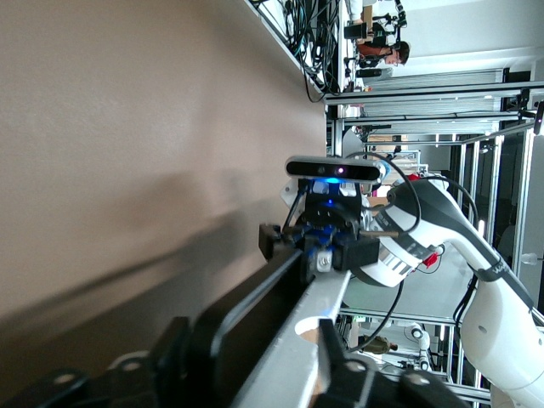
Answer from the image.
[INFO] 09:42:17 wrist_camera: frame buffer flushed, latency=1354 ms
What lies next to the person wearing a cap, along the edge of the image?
A tangle of dark cables lies next to the person.
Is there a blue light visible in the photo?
Yes, a blue light is visible.
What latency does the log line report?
1354 ms
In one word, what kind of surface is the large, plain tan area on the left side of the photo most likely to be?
Tabletop
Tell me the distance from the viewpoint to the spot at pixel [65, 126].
~238 millimetres
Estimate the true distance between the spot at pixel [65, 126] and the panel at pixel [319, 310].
~225 millimetres
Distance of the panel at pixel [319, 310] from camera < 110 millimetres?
No
